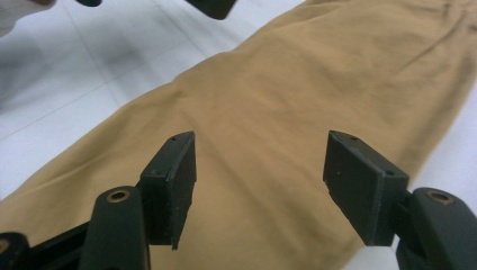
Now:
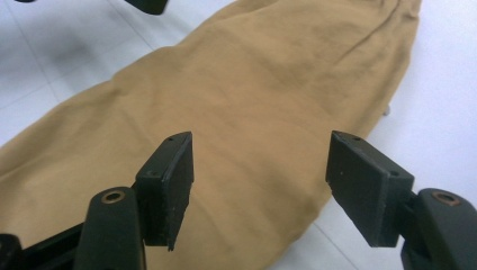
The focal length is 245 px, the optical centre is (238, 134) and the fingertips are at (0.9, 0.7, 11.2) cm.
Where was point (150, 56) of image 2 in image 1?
[209, 61]
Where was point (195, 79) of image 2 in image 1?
[253, 84]
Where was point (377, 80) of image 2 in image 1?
[440, 91]
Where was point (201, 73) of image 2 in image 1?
[260, 79]
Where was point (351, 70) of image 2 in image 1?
[413, 81]
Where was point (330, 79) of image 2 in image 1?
[389, 89]
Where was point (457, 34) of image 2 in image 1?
out of view
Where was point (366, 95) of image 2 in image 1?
[428, 105]
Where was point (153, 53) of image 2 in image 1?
[212, 57]
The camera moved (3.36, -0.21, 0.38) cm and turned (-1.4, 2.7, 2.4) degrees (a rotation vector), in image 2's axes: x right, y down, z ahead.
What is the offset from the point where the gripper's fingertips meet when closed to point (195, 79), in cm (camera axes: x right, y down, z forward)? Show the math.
In image 1: (253, 84)
Lens distortion: small
With the camera's turn undone = (253, 84) rotated by (1.4, -2.7, -2.4) degrees = (239, 77)
Disparity in x = 239 - 195 = 44 px
Pixels from centre = 239 - 238 = 1 px
Depth = (focal length * move right - pixels from centre * move ahead) / disparity = (245 * 3.36 - 1 * 0.38) / 44 = (823.2 - 0.38) / 44 = 822.82 / 44 = 18.7 cm
Right of the camera = (x - centre x) * depth / focal length = (195 - 238) * 18.7 / 245 = -3.3 cm
Down from the camera = (y - centre y) * depth / focal length = (79 - 134) * 18.7 / 245 = -4.2 cm
From the fingertips = (right, down, depth) - fingertips = (-3.3, -4.2, 18.7) - (0.9, 0.7, 11.2) = (-4.2, -4.9, 7.5) cm
Is that point where the fingertips would close? no
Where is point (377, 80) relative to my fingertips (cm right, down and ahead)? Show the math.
In image 1: (440, 91)
Lens distortion: small
With the camera's turn undone = (440, 91) rotated by (1.4, -2.7, -2.4) degrees = (420, 79)
Disparity in x = 420 - 377 = 43 px
Pixels from centre = 420 - 238 = 182 px
Depth = (focal length * move right - pixels from centre * move ahead) / disparity = (245 * 3.36 - 182 * 0.38) / 43 = (823.2 - 69.16) / 43 = 754.04 / 43 = 17.5 cm
Right of the camera = (x - centre x) * depth / focal length = (377 - 238) * 17.5 / 245 = 9.9 cm
Down from the camera = (y - centre y) * depth / focal length = (80 - 134) * 17.5 / 245 = -3.9 cm
From the fingertips = (right, down, depth) - fingertips = (9.9, -3.9, 17.5) - (0.9, 0.7, 11.2) = (9.0, -4.6, 6.3) cm
Is that point where the fingertips would close? no
